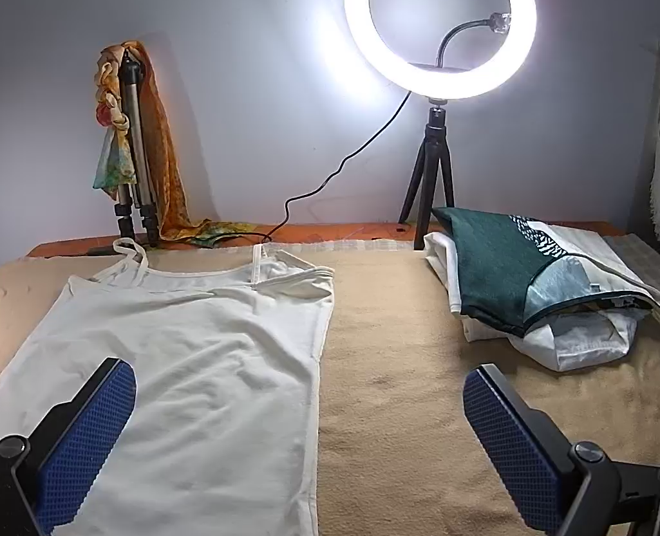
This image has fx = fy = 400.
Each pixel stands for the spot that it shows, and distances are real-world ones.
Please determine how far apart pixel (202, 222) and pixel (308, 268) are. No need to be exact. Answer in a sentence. Pixel (308, 268) lies at a distance from pixel (202, 222) of about 25 centimeters.
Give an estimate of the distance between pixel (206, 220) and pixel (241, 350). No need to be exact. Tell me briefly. Straight-line distance, pixel (206, 220) to pixel (241, 350): 34 centimeters.
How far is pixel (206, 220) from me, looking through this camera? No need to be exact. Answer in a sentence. The z-distance from the camera to pixel (206, 220) is 65 centimeters.
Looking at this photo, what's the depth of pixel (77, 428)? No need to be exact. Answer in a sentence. Looking through the camera, pixel (77, 428) is about 7 centimeters away.
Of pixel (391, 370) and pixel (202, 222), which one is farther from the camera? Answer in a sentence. Ranking pixel (202, 222) and pixel (391, 370) by depth, the farther comes out as pixel (202, 222).
